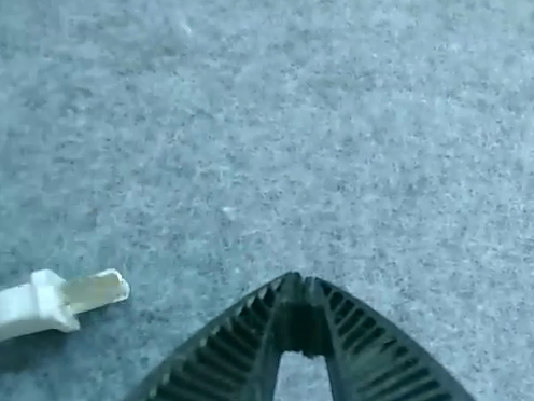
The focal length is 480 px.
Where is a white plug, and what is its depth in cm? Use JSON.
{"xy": [38, 304], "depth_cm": 11.9}
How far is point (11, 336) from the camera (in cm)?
12.7
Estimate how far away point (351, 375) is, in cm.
9.1
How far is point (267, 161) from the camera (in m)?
0.164
